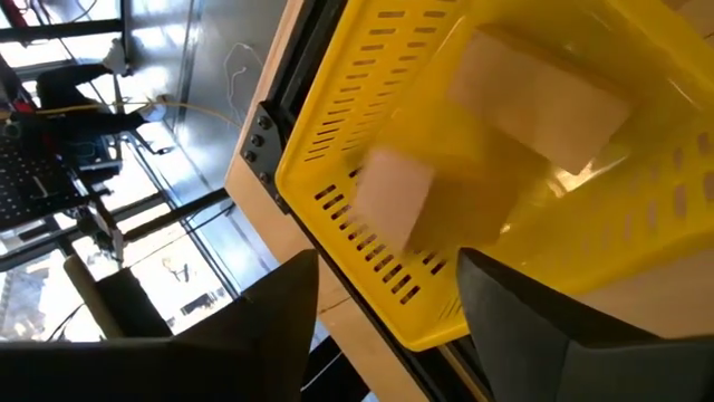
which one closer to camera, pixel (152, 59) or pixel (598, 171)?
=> pixel (598, 171)
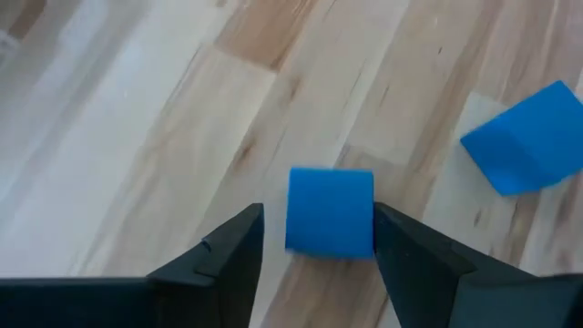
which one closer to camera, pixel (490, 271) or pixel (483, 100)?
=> pixel (490, 271)
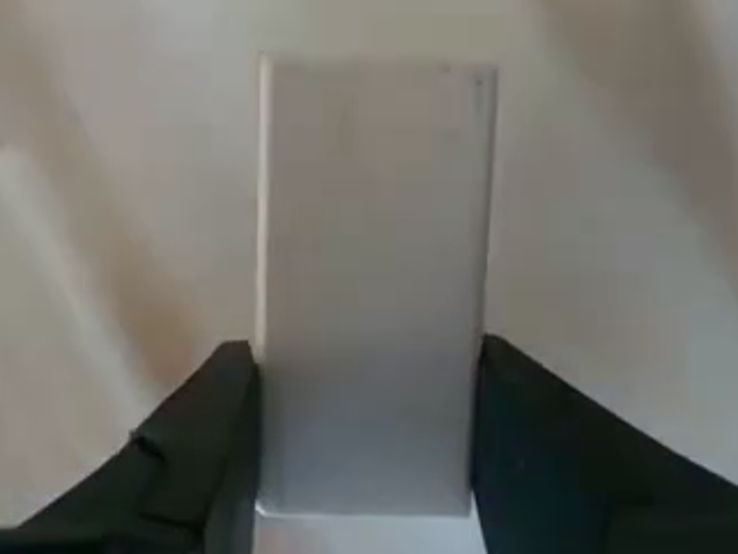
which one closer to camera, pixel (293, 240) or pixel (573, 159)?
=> pixel (293, 240)
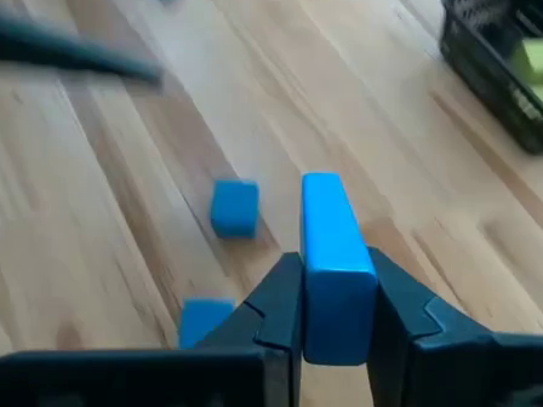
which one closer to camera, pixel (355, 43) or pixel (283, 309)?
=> pixel (283, 309)
